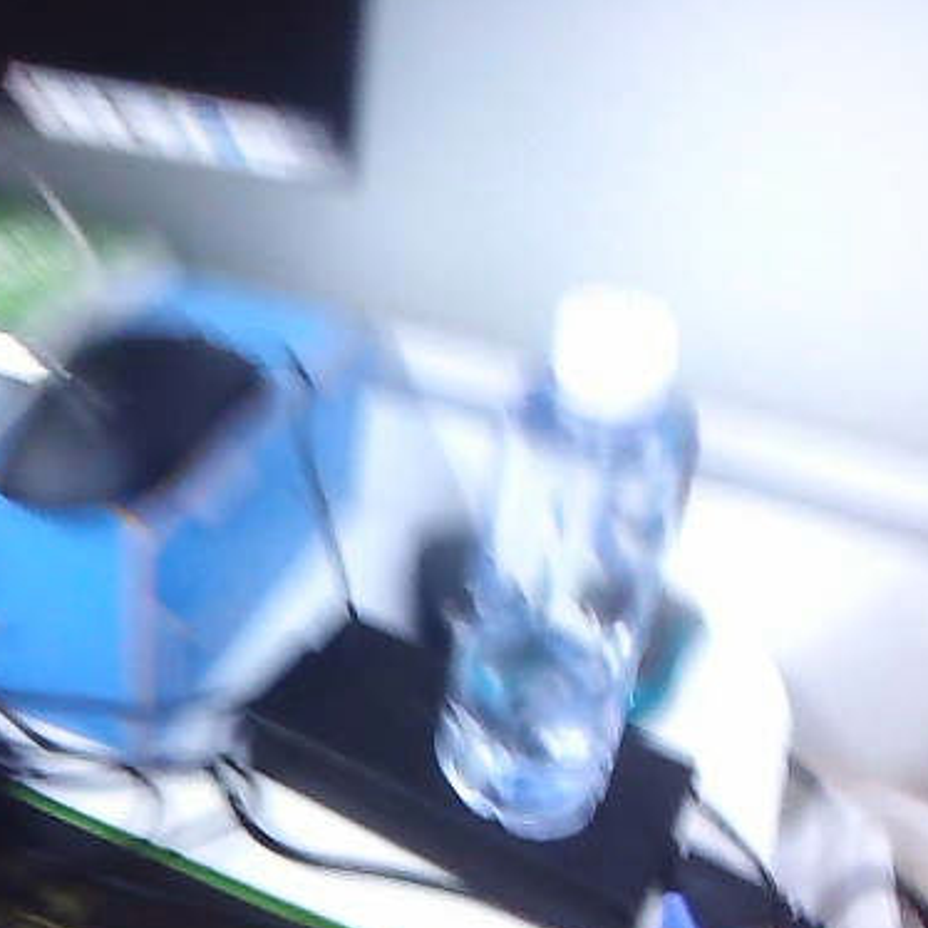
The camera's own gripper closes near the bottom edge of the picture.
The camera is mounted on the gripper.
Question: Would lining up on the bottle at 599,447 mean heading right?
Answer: Yes.

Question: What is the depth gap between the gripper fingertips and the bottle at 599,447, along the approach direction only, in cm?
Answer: 19.8

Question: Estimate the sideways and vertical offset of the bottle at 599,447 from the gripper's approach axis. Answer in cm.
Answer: right by 7.5, down by 7.8

